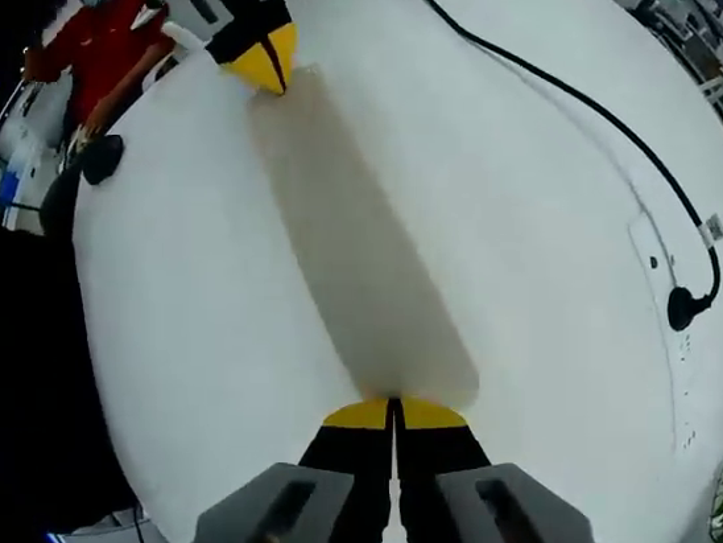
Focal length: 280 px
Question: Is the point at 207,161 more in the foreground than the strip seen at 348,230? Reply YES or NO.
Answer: NO

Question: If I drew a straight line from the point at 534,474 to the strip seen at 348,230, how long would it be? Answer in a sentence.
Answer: The distance from the point at 534,474 to the strip seen at 348,230 is 205 mm.

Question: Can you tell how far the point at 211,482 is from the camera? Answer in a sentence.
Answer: The range from the camera to the point at 211,482 is 151 mm.

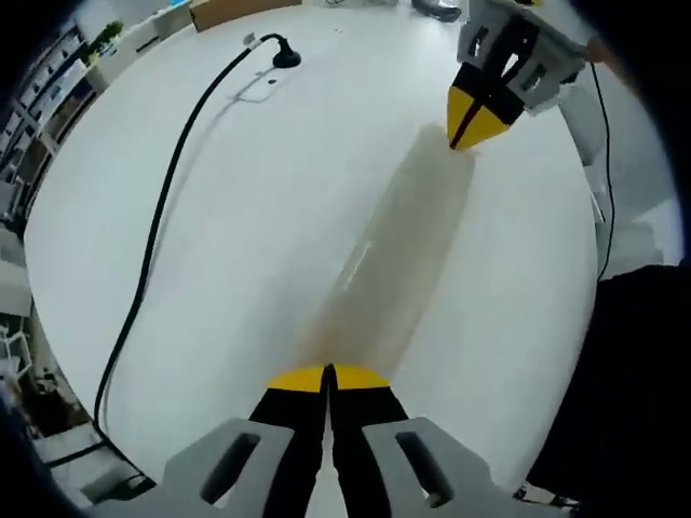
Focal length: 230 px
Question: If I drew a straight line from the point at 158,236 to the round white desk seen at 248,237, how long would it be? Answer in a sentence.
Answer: The distance from the point at 158,236 to the round white desk seen at 248,237 is 93 mm.

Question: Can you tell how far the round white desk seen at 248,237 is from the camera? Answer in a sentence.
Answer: The range from the camera to the round white desk seen at 248,237 is 161 mm.

